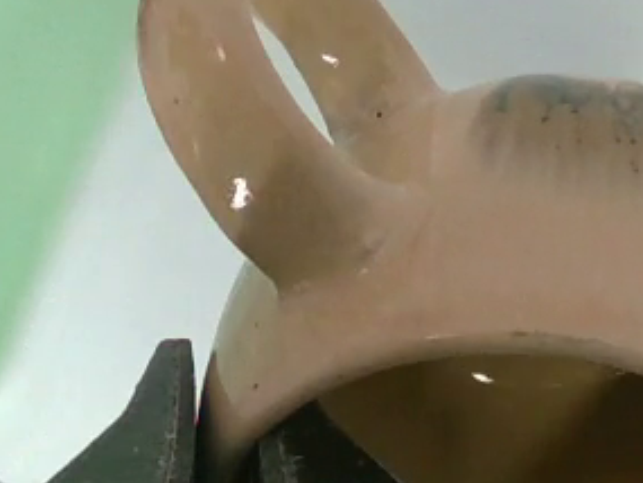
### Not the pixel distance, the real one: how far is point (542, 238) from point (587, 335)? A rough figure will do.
13 mm.

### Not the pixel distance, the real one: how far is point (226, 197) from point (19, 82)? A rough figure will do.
240 mm.

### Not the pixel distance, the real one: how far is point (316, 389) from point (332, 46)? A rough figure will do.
55 mm.

